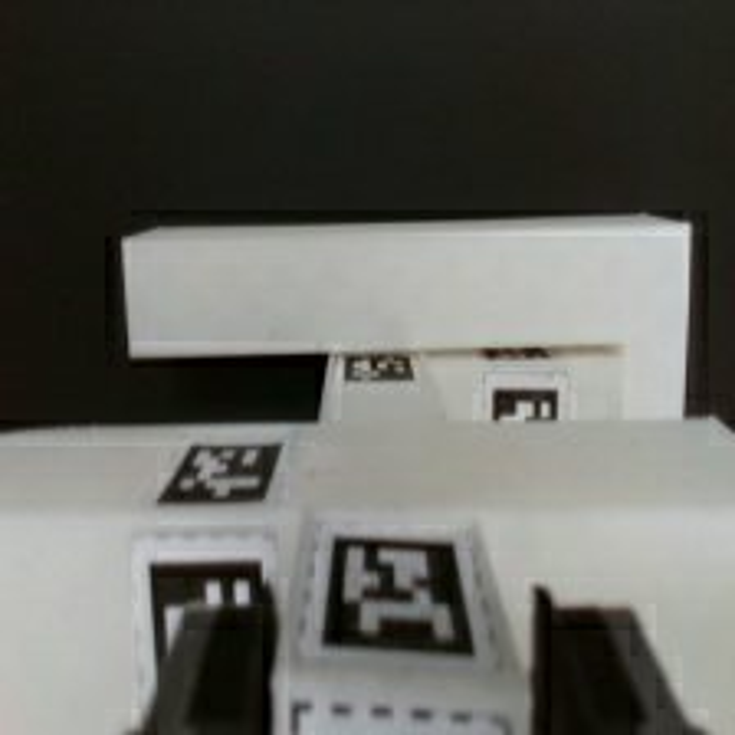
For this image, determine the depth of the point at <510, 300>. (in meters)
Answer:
0.159 m
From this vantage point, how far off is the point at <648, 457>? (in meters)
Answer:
0.106 m
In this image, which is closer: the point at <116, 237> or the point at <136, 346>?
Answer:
the point at <136, 346>
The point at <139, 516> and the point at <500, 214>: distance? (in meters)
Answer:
0.133 m
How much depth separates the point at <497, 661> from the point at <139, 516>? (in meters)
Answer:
0.031 m
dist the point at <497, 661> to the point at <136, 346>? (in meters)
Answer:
0.131 m
